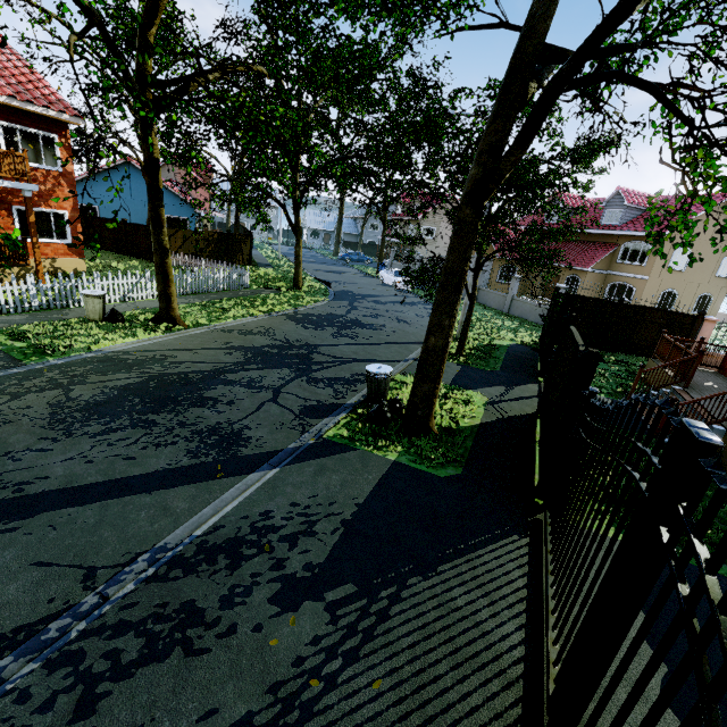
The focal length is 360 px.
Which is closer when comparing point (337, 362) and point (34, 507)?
point (34, 507)

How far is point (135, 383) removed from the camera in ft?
27.6

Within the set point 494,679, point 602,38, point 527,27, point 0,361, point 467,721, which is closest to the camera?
point 467,721

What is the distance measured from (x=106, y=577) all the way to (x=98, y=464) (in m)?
2.26

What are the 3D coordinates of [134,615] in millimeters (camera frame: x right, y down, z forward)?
(-2336, 2567, 3709)

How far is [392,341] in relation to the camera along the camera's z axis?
14.7 m

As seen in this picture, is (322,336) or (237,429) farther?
(322,336)

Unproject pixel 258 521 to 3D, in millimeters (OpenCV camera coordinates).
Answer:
(-1455, 2195, 5035)

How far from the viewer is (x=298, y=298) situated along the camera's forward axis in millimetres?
20031

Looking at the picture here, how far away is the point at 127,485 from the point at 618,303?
717 inches

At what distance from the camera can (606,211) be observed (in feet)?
94.9

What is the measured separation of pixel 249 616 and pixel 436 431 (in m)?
5.10

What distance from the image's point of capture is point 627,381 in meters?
12.9

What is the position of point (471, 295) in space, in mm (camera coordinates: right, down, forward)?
(3903, -2432, 13078)

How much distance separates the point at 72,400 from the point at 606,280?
33976mm

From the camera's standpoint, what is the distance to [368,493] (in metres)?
5.79

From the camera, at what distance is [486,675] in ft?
11.5

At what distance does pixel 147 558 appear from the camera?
4355 mm

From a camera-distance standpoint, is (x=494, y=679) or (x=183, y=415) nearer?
(x=494, y=679)

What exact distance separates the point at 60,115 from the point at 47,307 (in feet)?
29.3

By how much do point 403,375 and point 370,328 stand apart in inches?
217

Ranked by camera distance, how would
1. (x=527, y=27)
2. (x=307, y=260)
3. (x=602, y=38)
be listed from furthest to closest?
(x=307, y=260) > (x=527, y=27) > (x=602, y=38)

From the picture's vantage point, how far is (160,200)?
11.2 metres
